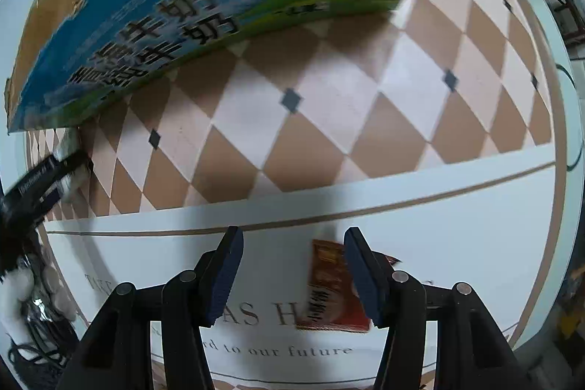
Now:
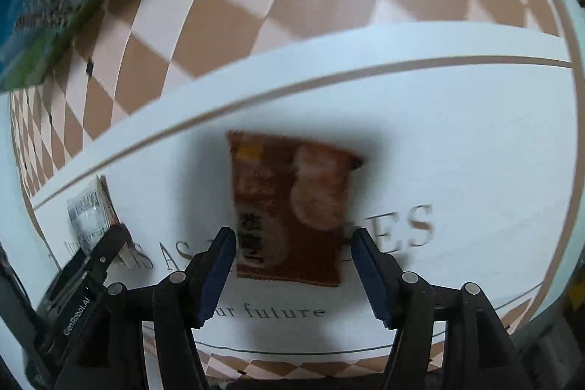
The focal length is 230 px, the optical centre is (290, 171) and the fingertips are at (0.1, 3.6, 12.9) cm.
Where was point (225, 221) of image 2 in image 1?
[298, 294]
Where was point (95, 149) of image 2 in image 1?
[157, 217]
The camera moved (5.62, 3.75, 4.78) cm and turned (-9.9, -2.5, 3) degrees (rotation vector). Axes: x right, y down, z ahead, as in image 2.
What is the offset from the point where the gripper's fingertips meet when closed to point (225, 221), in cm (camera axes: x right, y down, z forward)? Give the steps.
Same point in image 1: (298, 294)
Lens distortion: significant, but it mostly cancels in the depth
Without the rotation = (298, 294) rotated by (9.9, 2.5, -3) degrees = (312, 246)
Parallax in x = 312 - 225 = 87 px
Pixels from centre = 312 - 290 = 22 px
Depth = (focal length * move right - pixels from centre * move ahead) / parallax = (230 * 5.62 - 22 * 4.78) / 87 = (1292.6 - 105.16) / 87 = 1187.44 / 87 = 13.6 cm
Right of the camera: about -4.1 cm
Down from the camera: about 3.0 cm
From the fingertips = (right, down, depth) - fingertips = (-4.1, 3.0, 13.6) - (0.1, 3.6, 12.9) = (-4.2, -0.6, 0.7) cm
Would closing now pinch that exact spot? maybe
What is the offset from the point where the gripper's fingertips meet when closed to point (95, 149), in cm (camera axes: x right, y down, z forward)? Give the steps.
Same point in image 1: (157, 217)
Lens distortion: too large to triangulate
Estimated depth: about 14.6 cm
Right of the camera: about -17.1 cm
Down from the camera: about -2.0 cm
From the fingertips = (right, down, depth) - fingertips = (-17.1, -2.0, 14.6) - (0.1, 3.6, 12.9) = (-17.2, -5.6, 1.7) cm
Would closing now pinch that exact spot? no
